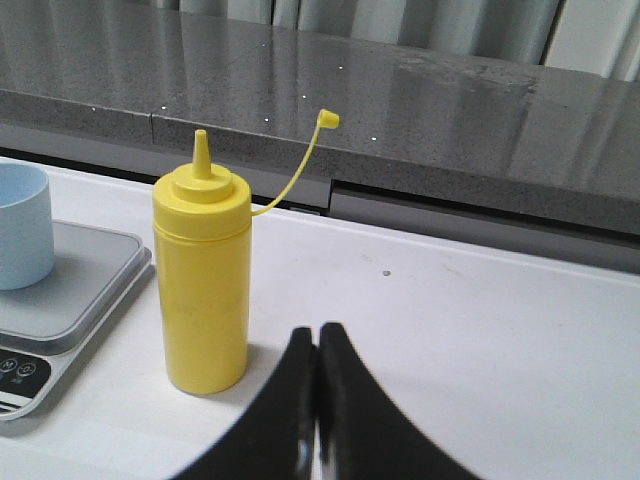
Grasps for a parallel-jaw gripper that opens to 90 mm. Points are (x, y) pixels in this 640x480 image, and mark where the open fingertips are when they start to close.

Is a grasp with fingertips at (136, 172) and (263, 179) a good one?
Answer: Yes

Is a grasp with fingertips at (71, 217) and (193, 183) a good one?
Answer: No

